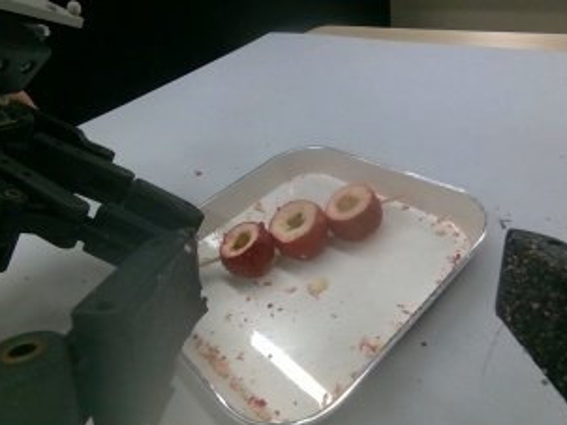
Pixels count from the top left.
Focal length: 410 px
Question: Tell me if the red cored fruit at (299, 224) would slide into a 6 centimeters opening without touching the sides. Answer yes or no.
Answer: Yes

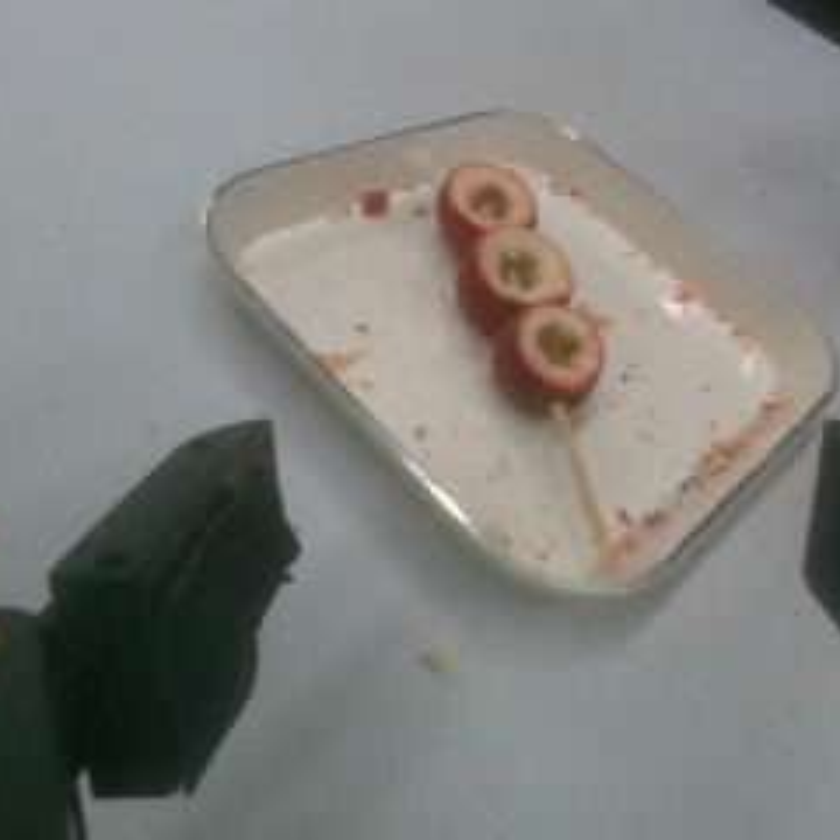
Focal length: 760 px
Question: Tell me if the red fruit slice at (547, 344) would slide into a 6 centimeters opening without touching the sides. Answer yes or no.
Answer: Yes

